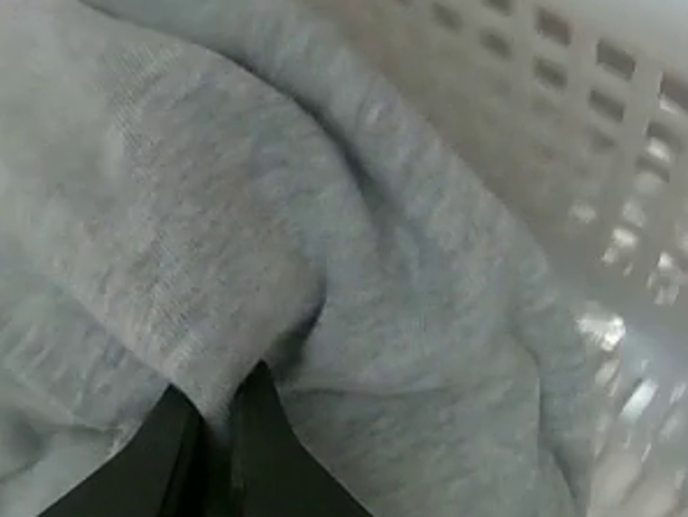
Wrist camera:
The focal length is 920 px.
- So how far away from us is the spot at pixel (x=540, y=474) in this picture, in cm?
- Looks like 15.2 cm.
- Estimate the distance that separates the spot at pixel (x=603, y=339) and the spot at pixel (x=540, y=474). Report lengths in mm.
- That's roughly 80 mm.
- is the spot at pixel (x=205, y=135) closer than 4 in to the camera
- no
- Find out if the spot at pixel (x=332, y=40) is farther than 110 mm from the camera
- yes
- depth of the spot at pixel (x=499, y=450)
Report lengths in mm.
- Roughly 148 mm.
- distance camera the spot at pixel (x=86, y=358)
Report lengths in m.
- Around 0.140 m.
